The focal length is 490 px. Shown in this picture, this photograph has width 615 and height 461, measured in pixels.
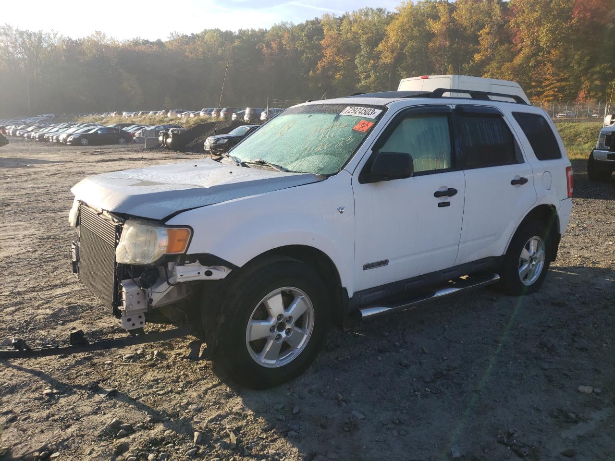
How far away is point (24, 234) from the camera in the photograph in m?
7.89

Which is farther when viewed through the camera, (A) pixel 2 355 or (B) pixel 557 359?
(B) pixel 557 359

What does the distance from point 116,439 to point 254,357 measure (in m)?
0.94

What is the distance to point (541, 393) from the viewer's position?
3453 mm

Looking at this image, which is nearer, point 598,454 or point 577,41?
point 598,454

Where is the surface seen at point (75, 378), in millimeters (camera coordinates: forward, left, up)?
(3541, 1673, -1070)

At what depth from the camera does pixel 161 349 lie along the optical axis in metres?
4.00

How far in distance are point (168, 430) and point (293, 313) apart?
107cm

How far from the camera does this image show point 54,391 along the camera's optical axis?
337 cm

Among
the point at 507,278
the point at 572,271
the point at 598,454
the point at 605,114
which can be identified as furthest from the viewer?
the point at 605,114

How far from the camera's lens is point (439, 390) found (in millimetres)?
3484

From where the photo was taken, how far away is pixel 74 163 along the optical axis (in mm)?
22047

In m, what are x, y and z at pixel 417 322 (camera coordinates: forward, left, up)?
(4.64, -1.04, -0.87)

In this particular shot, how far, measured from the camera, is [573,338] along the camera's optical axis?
4316 millimetres

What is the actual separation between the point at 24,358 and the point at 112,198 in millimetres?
1492

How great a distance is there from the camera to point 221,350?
3121mm

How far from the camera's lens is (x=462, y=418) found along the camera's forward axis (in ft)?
10.4

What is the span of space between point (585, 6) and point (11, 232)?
66.7m

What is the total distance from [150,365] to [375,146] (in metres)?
2.42

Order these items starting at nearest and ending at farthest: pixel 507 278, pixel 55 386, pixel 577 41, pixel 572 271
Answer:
pixel 55 386, pixel 507 278, pixel 572 271, pixel 577 41

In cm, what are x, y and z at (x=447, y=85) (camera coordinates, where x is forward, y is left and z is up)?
(781, -222, 231)

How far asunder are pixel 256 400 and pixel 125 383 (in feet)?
3.17
